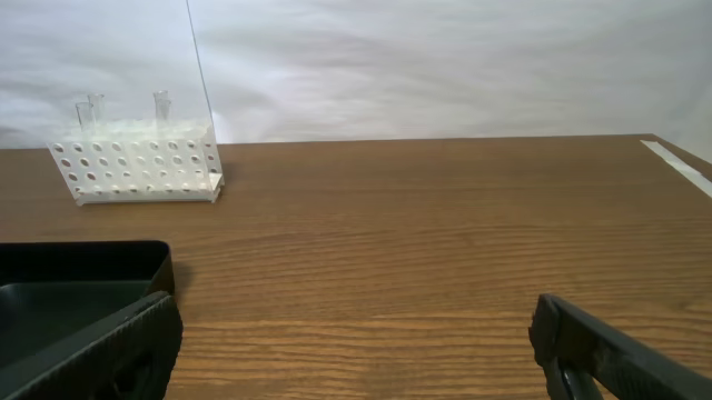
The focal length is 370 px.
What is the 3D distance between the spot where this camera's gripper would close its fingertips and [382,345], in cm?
20.5

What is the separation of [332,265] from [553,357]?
0.289 m

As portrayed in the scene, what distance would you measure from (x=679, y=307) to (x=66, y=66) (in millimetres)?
823

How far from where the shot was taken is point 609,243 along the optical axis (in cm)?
39.1

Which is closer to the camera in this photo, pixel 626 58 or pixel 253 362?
pixel 253 362

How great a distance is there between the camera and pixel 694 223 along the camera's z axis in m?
0.422

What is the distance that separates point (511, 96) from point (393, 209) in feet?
1.042

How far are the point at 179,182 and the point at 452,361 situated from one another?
1.241ft

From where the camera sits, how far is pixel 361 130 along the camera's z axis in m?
0.629

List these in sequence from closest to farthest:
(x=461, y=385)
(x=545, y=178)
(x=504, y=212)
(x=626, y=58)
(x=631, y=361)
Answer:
(x=631, y=361) → (x=461, y=385) → (x=504, y=212) → (x=545, y=178) → (x=626, y=58)

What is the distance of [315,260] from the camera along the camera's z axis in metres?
0.372

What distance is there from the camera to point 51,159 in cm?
58.1

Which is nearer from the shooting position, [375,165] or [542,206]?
[542,206]

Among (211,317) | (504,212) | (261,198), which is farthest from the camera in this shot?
(261,198)

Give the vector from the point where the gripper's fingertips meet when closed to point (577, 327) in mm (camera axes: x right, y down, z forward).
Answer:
(49, -3, -20)

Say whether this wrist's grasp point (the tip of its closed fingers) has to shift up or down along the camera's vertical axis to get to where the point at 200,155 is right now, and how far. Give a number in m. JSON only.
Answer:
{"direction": "up", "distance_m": 0.090}

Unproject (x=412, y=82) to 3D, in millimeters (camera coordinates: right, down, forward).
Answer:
(93, -194, 584)

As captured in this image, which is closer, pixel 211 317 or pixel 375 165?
pixel 211 317

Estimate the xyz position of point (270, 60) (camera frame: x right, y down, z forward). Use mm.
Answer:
(-129, -222, 564)

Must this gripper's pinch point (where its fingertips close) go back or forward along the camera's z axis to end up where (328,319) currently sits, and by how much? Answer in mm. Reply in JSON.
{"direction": "forward", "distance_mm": 209}

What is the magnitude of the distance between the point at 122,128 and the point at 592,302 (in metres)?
0.544

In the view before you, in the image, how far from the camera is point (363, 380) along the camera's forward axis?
26.2cm

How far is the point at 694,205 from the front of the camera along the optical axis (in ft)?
1.488

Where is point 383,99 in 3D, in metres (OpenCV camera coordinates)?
(0.048, -0.171, 0.599)

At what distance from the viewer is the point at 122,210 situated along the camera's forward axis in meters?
0.457

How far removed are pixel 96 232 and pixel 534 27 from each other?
2.147 ft

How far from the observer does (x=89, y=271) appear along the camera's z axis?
344 mm
